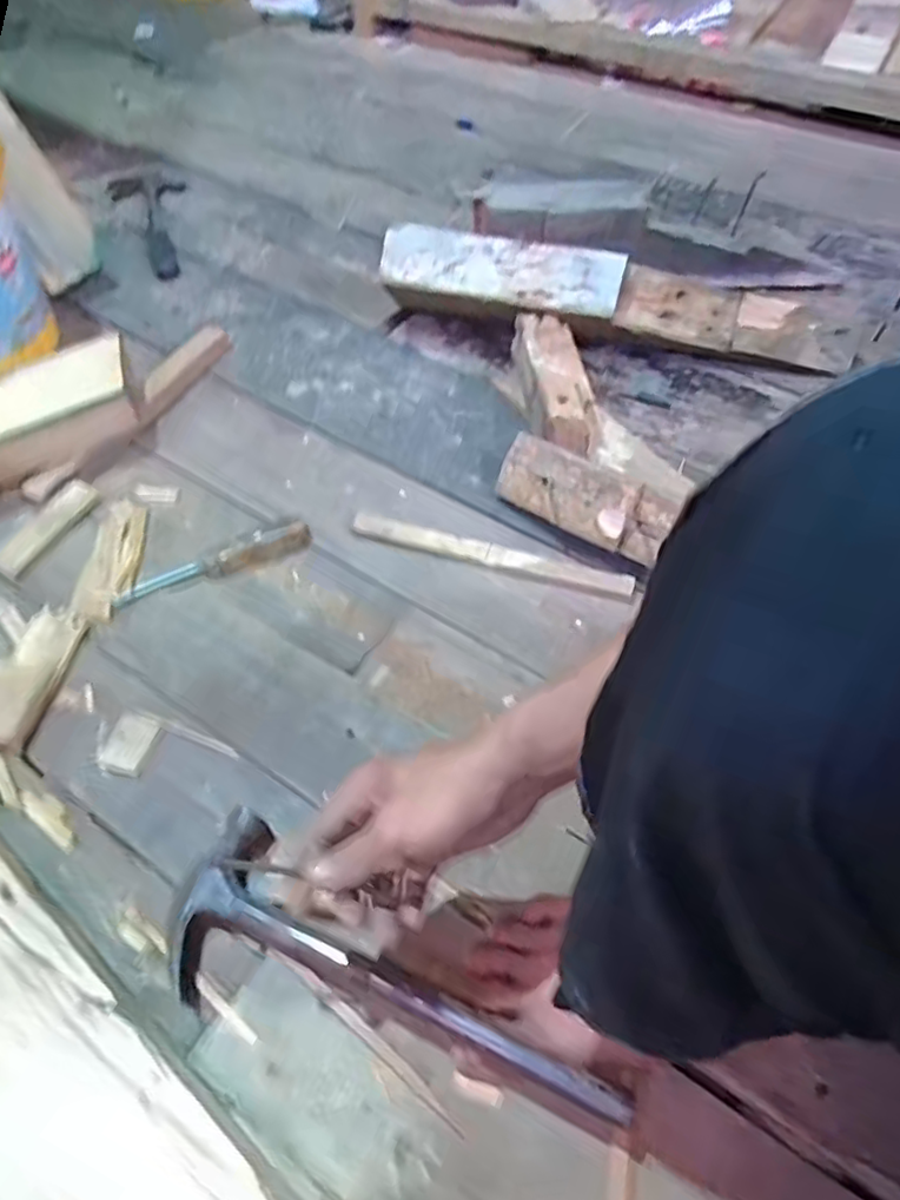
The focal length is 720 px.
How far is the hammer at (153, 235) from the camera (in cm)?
114.6
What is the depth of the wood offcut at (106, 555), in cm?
72.3
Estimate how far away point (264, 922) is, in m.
0.458
